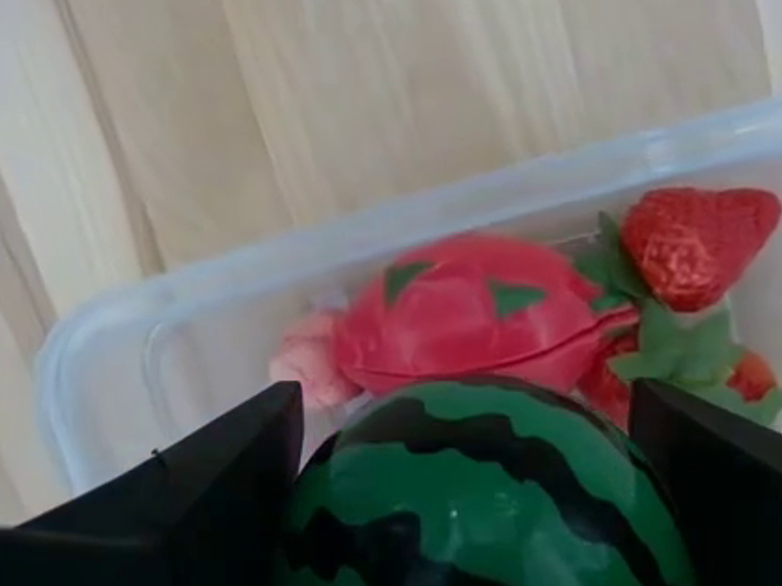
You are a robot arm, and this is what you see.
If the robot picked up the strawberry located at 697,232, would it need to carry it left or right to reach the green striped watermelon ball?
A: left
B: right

A

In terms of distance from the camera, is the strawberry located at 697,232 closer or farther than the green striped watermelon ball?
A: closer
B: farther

B

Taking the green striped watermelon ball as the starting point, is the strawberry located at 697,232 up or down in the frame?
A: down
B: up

B

